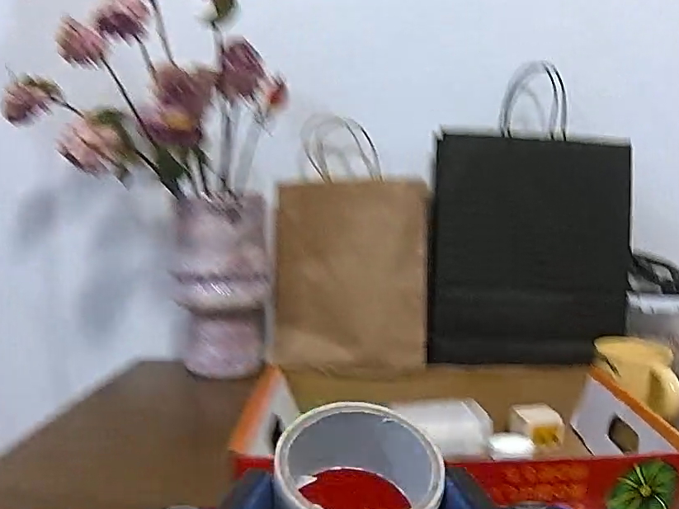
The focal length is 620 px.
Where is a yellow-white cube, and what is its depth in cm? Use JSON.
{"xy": [537, 419], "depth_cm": 57.6}
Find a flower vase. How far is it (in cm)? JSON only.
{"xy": [221, 262], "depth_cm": 76.9}
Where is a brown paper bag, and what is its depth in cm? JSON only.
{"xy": [350, 240], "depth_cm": 81.4}
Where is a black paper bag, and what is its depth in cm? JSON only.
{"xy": [528, 214], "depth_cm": 74.2}
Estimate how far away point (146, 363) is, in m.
0.876
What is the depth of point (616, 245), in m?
0.735
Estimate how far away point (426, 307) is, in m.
0.802
